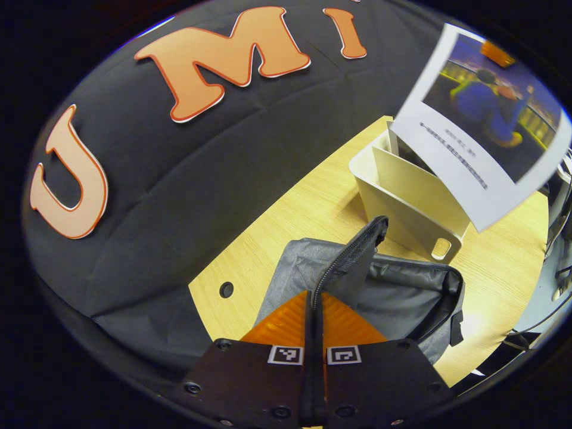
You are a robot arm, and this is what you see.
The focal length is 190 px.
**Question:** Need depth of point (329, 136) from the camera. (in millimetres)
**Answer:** about 576 mm

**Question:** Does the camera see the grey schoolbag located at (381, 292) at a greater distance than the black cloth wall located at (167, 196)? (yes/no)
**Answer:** no

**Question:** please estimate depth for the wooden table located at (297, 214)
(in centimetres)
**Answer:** about 56.2 cm

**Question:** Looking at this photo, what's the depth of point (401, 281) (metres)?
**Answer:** about 0.285 m

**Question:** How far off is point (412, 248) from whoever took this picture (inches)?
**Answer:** about 13.5 in

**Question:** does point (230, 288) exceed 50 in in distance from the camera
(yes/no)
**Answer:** no

